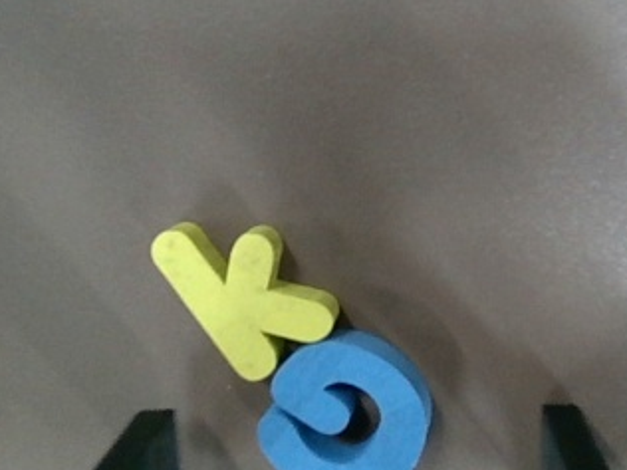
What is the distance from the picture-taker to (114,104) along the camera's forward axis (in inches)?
6.02

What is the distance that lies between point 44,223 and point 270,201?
4.7cm

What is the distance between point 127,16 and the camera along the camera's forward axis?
0.15 metres

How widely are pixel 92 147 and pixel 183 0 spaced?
3.4 cm

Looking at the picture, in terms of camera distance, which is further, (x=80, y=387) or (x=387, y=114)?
(x=80, y=387)

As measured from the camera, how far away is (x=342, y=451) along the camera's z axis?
5.99 inches

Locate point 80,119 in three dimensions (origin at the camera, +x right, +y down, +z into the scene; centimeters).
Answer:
(-4.5, -2.3, 15.5)

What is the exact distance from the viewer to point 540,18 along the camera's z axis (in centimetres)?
13.2

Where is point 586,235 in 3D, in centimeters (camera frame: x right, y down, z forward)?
(5.1, 0.0, 13.9)

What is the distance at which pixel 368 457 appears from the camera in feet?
0.48

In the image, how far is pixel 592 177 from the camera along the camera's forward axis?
0.447 feet

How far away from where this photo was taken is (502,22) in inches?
5.27

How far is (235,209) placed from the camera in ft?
0.50

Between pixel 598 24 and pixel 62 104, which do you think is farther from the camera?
pixel 62 104

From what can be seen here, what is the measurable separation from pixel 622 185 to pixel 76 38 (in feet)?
0.35

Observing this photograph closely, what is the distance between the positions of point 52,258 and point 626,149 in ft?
0.38

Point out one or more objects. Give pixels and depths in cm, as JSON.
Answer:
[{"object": "blue letter", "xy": [346, 417], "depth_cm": 14.8}]
